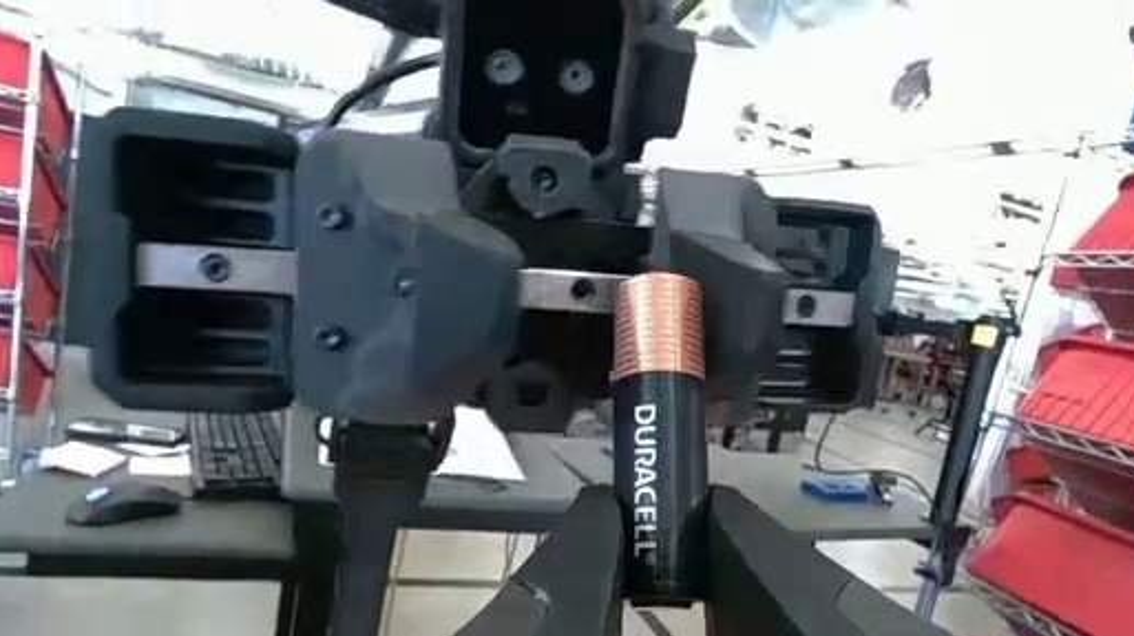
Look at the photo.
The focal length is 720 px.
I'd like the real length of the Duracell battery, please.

I'd guess 5 centimetres.

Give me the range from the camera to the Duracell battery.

10 centimetres.

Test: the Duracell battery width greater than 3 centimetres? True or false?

False

